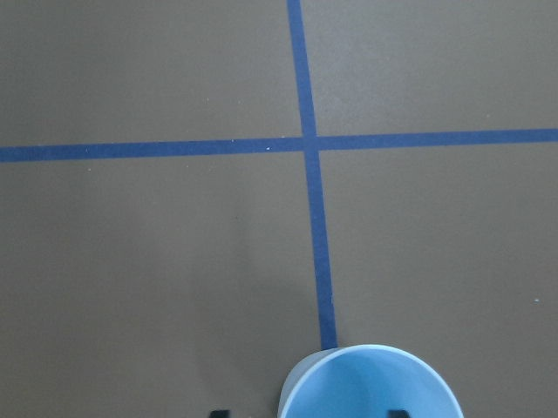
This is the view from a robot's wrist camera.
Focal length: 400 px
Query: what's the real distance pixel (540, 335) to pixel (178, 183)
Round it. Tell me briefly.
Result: Close to 25 cm.
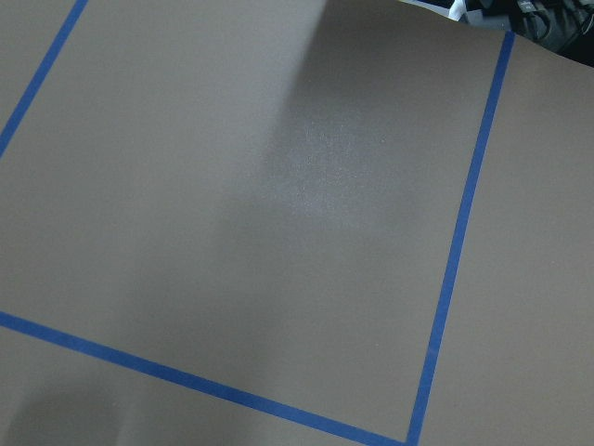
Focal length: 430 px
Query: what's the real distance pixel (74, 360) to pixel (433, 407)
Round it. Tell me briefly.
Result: Close to 29 cm.
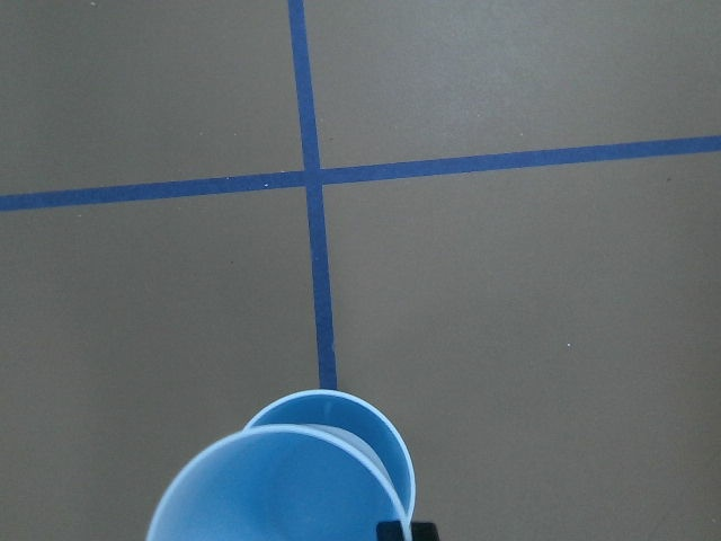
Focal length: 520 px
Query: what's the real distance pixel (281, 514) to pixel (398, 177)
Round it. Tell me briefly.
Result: Close to 20 cm.
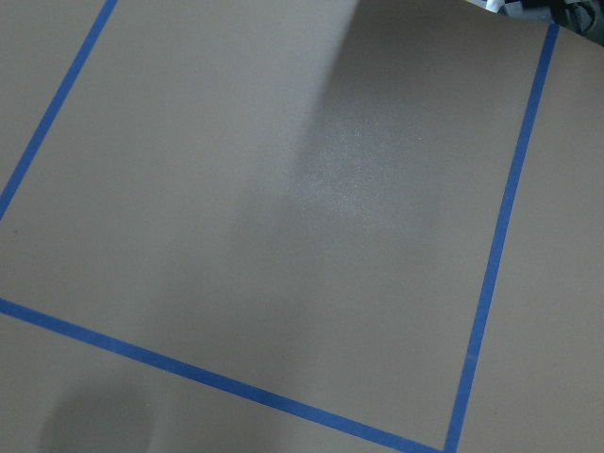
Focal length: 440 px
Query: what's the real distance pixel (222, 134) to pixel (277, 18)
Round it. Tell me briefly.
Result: Close to 13 cm.
